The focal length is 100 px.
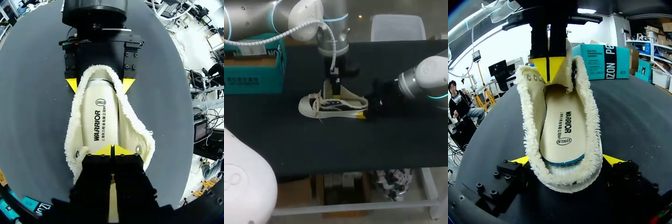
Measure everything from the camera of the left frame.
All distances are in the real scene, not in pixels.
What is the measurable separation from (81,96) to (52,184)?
22.9cm

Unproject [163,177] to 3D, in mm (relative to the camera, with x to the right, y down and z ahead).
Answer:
(135, 175, 195)

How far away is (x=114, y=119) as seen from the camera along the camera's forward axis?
15.4cm

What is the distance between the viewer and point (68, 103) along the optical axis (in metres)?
0.175

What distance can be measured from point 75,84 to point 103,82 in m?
0.049

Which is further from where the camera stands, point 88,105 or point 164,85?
point 164,85

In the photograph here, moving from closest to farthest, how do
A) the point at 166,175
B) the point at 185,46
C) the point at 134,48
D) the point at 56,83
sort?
the point at 134,48 < the point at 56,83 < the point at 166,175 < the point at 185,46

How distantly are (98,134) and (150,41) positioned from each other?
0.851 feet

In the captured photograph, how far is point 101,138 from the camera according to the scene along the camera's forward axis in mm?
141

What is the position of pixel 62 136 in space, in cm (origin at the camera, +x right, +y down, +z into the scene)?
(-9.7, 4.8, 17.1)

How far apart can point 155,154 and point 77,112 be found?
18.4 centimetres

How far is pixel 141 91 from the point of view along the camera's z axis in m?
0.192

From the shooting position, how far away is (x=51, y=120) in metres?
0.169

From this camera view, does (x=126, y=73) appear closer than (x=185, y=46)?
Yes

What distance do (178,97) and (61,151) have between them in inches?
11.52

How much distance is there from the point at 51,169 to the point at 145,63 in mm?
324

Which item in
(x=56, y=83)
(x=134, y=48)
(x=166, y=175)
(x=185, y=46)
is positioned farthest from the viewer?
(x=185, y=46)

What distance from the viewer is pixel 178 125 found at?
0.203m

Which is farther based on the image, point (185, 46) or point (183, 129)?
point (185, 46)

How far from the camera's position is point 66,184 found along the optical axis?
16.7cm

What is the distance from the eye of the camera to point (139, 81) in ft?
0.631

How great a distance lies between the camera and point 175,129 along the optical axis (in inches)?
7.92

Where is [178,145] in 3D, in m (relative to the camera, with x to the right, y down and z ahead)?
(0.169, 0.087, 0.202)
